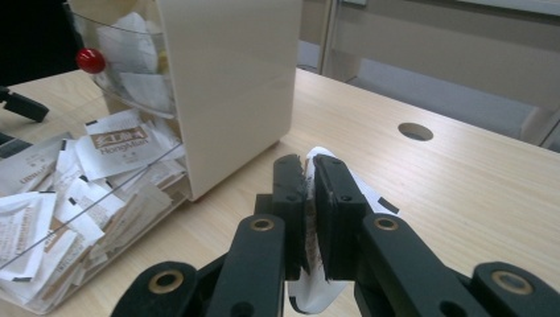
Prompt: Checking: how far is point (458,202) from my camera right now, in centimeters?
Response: 30.6 centimeters or so.

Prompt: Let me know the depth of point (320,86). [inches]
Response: Roughly 20.3 inches from the viewpoint.

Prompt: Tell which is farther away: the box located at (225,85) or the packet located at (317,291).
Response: The box sits farther back.

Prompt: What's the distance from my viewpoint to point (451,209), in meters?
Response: That's 0.297 meters.

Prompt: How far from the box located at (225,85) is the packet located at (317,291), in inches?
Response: I get 7.1 inches.

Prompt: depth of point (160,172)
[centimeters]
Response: Depth: 23.8 centimeters.

